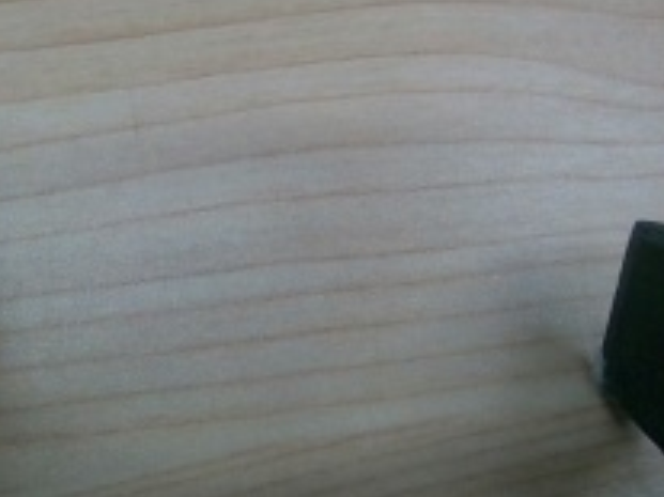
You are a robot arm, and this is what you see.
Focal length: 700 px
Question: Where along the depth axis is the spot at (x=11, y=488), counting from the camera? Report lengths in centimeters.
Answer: 8.5 cm

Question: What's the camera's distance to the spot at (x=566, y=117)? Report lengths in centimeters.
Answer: 12.3 cm

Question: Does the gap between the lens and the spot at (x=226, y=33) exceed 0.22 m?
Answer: No

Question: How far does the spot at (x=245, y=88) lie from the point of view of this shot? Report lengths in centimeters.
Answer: 11.5 cm

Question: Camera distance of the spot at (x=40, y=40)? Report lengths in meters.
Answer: 0.112 m

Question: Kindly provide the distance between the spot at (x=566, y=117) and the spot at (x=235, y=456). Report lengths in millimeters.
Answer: 78 mm

